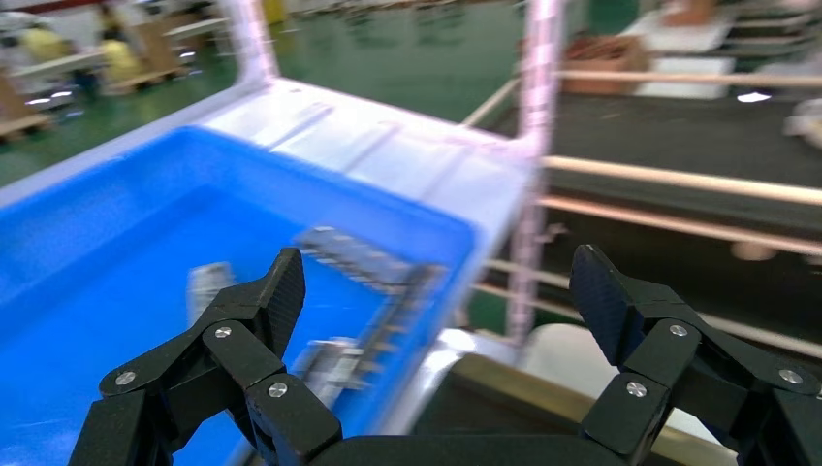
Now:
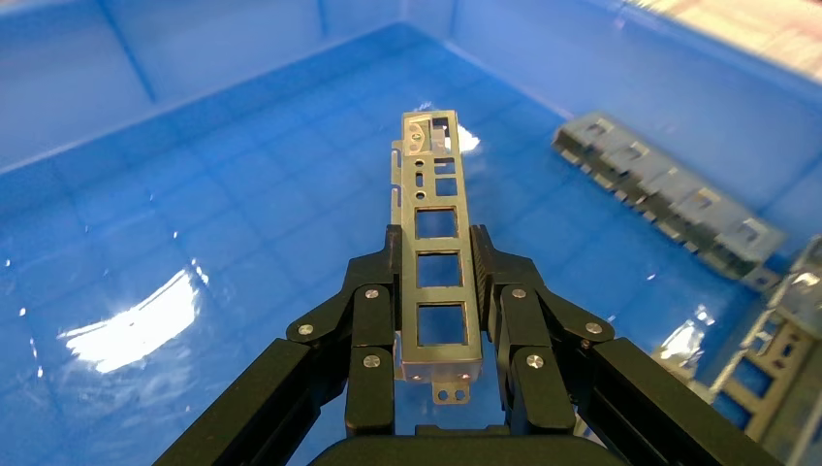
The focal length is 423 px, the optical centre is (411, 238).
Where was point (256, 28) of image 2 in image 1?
[96, 216]
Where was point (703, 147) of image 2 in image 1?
[369, 230]
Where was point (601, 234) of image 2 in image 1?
[326, 289]
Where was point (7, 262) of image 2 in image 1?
out of view
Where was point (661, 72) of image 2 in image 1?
[337, 198]
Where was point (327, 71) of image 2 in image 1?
[153, 230]
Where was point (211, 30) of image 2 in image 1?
[63, 226]
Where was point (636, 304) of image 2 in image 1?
[342, 320]
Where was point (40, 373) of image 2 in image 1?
out of view
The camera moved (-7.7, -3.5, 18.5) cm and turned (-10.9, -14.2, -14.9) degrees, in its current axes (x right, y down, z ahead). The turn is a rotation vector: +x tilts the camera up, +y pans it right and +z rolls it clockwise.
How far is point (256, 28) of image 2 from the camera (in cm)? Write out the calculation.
Same point in image 1: (96, 216)
Lens distortion: small
Without the rotation = (96, 216) rotated by (10.9, 14.2, 14.9) degrees = (250, 81)
Parallax in y = 81 - 28 = 53 px
Pixels from centre = 81 - 238 = -157 px
Depth = (focal length * move down - pixels from centre * move ahead) / parallax = (423 * (-3.5) - (-157) * 18.5) / 53 = (-1480.5 - (-2904.5)) / 53 = 1424 / 53 = 26.9 cm
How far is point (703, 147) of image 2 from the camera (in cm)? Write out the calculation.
Same point in image 1: (369, 230)
Lens distortion: small
Without the rotation = (369, 230) rotated by (10.9, 14.2, 14.9) degrees = (488, 151)
Parallax in x = 488 - 703 = -215 px
Pixels from centre = 488 - 411 = 77 px
Depth = (focal length * move right - pixels from centre * move ahead) / parallax = (423 * (-7.7) - 77 * 18.5) / (-215) = (-3257.1 - 1424.5) / (-215) = -4681.6 / (-215) = 21.8 cm
